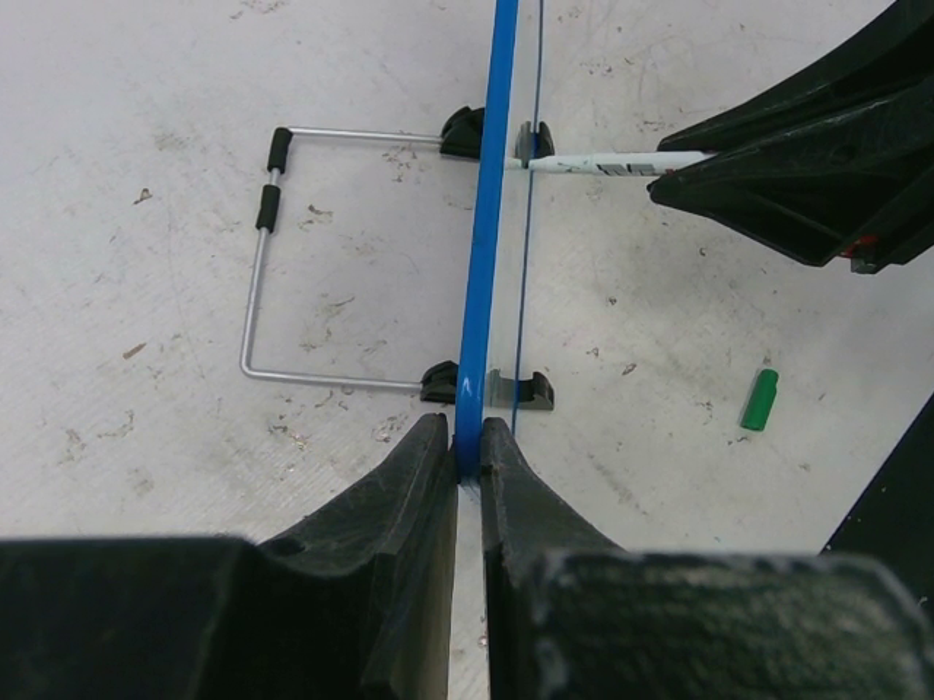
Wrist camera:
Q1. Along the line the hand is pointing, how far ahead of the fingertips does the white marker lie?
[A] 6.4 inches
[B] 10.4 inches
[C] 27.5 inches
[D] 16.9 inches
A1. [A] 6.4 inches

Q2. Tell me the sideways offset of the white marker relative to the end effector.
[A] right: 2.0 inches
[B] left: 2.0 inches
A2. [A] right: 2.0 inches

